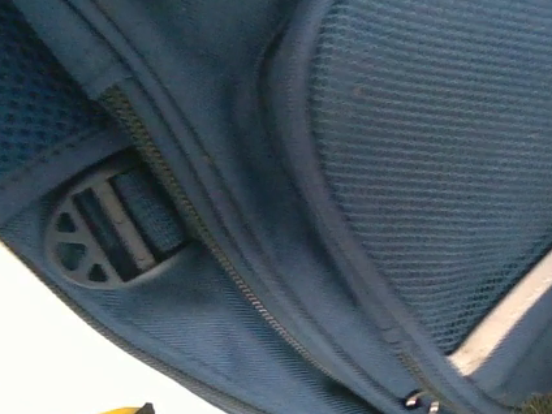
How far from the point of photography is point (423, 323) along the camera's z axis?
121 mm

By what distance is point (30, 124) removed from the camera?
113 mm

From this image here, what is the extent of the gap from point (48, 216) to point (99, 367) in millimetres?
70

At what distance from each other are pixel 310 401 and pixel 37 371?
0.270 feet

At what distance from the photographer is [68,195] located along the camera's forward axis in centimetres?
11.7

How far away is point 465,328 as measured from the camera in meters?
0.127

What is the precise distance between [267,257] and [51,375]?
0.089 meters

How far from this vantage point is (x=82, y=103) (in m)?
0.116

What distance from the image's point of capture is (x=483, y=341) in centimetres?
12.8

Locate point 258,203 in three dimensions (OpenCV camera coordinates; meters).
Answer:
(-0.004, -0.001, 0.112)

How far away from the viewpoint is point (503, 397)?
134 millimetres

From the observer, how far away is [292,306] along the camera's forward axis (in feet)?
0.391

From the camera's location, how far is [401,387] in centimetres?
13.5

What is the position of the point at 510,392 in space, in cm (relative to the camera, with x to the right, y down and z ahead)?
(6.6, 5.3, 13.5)

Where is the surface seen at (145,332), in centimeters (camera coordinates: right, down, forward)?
(-3.3, 3.2, 13.2)
